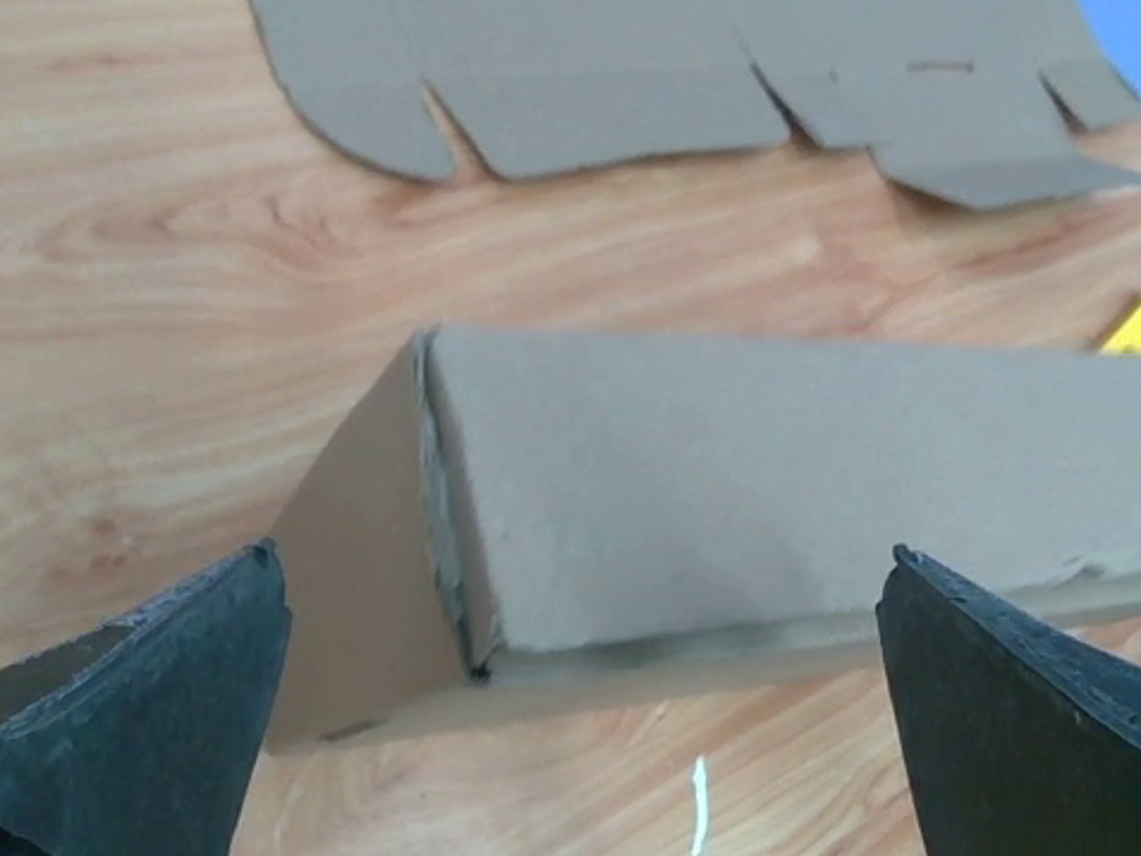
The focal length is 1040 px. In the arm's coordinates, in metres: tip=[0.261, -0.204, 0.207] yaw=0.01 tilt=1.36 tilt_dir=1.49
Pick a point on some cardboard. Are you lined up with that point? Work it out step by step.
Cardboard: at (599, 517)
Spot straight below the gripper: (558, 587)
Offset right in the picture ≈ 0.007 m
Offset up in the picture ≈ 0.013 m
Picture right, in the arm's axes = (cos(yaw), sin(yaw)) = (cos(0.01), sin(0.01)) = (1.000, 0.010)
Picture up, in the arm's axes = (-sin(yaw), cos(yaw)) = (-0.010, 1.000)
Move = offset right · picture right + offset up · picture up = 0.007 · (1.000, 0.010) + 0.013 · (-0.010, 1.000) = (0.007, 0.013) m
New position = tip + move = (0.261, -0.204) + (0.007, 0.013) = (0.268, -0.191) m
Length of the move = √(0.007² + 0.013²) = 0.015 m
Lined up (within 0.02 m)? 0.015 < 0.02, so yes
